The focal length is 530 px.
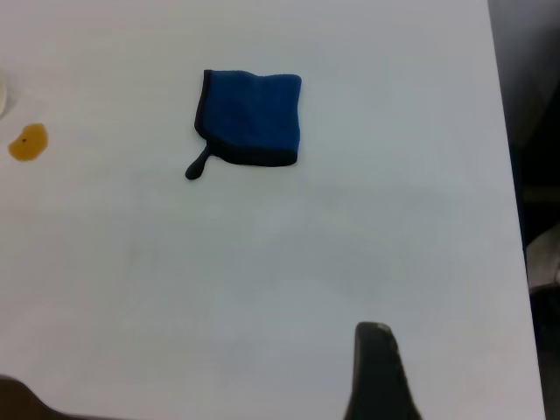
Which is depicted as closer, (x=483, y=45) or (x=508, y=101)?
(x=483, y=45)

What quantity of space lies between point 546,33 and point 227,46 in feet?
1.640

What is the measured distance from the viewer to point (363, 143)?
1.892 ft

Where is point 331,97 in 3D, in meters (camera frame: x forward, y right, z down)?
(0.609, 0.064, -0.134)

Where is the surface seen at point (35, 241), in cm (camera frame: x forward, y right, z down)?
(51.7, -23.1, 2.6)

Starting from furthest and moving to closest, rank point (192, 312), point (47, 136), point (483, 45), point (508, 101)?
point (508, 101) → point (483, 45) → point (47, 136) → point (192, 312)

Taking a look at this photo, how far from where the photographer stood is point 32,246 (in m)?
0.515

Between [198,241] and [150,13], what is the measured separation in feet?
1.087

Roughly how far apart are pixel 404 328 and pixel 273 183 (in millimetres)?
193

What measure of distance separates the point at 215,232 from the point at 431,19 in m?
0.394

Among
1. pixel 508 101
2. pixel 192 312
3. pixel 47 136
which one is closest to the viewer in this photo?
pixel 192 312

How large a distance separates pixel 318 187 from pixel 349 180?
3.3 centimetres

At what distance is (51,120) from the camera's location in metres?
0.590

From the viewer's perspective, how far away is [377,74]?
2.053ft

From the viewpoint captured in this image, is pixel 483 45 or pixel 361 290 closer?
pixel 361 290

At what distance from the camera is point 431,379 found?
1.490 feet

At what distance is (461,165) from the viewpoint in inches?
22.16

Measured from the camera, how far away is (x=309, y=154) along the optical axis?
1.867ft

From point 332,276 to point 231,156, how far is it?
169 millimetres

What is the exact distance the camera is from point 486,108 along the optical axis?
60.2 centimetres

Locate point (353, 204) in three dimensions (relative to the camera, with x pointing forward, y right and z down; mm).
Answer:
(539, 80, -10)

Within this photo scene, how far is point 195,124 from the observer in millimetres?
585

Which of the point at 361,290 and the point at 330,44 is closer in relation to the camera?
the point at 361,290
